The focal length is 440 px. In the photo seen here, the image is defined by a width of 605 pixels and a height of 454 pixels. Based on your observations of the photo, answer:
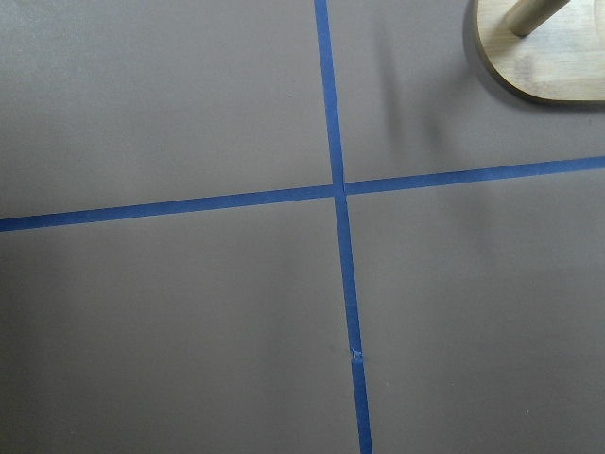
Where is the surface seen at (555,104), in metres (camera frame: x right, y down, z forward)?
(0.202, -0.100, 0.351)

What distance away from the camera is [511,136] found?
1.153ft

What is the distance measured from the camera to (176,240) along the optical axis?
13.92 inches

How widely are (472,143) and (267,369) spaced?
24.5 cm

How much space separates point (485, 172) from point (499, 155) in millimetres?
18

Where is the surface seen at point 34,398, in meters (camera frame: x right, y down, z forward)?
(-0.218, 0.137, 0.355)

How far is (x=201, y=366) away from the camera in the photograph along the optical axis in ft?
1.16

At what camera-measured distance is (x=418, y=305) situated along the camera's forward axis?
0.35 m

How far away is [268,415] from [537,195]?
0.917 ft

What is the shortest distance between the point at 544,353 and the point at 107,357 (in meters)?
0.35

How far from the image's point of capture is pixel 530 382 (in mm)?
355

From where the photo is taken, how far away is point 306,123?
0.35 m

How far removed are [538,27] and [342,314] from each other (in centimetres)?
27.2

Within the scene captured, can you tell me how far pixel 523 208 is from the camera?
1.156 feet

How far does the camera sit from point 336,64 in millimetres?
351

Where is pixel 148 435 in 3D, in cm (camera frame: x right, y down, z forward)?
(-12.5, 16.7, 35.6)

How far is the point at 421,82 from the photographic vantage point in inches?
13.82

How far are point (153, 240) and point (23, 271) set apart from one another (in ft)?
0.36
